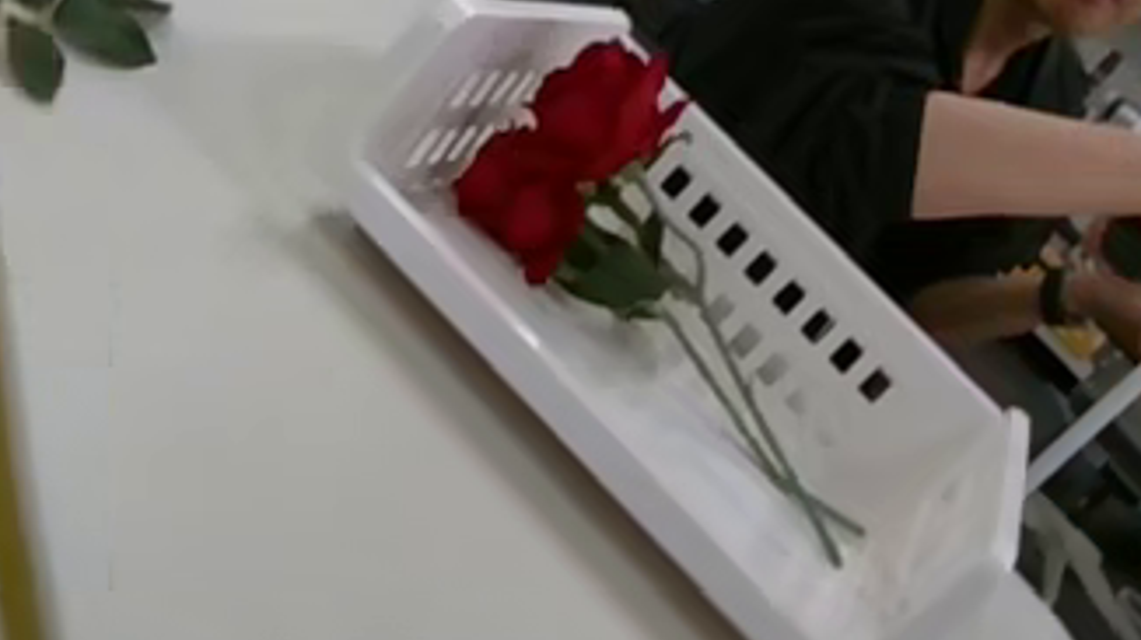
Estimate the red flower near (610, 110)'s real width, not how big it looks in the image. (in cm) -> Best guess: 8 centimeters.
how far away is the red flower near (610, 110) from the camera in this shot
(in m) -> It's about 0.70 meters away.
